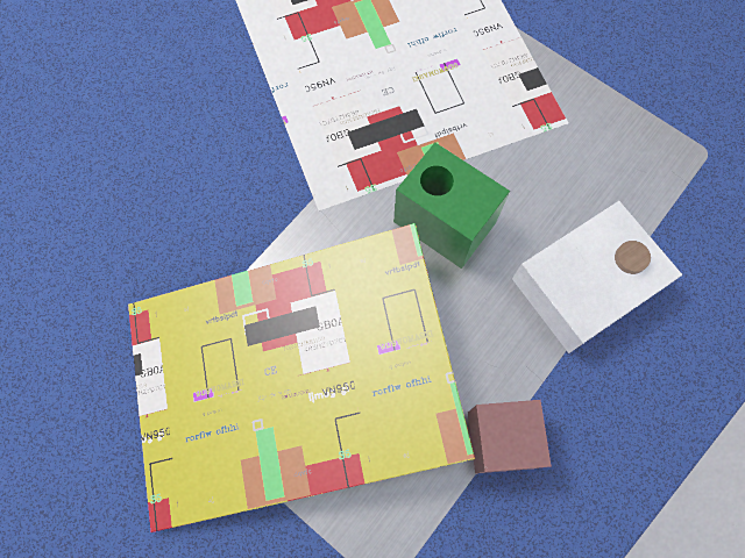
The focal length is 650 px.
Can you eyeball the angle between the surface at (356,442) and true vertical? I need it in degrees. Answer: 78
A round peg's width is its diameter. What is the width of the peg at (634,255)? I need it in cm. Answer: 2
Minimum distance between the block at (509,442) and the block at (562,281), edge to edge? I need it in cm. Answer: 5
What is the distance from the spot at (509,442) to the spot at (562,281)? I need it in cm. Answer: 12
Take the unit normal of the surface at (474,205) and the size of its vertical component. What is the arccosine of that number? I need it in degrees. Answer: 0
